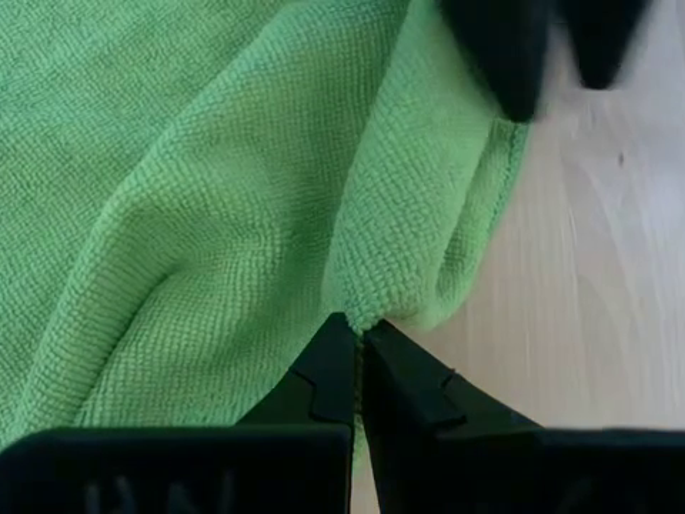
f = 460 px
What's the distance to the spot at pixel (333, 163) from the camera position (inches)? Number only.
5.7
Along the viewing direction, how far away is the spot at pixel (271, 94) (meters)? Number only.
0.137
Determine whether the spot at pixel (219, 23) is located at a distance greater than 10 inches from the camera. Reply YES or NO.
NO.
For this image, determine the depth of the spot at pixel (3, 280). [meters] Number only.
0.132
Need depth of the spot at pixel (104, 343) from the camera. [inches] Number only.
5.0
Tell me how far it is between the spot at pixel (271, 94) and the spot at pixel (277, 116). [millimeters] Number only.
6
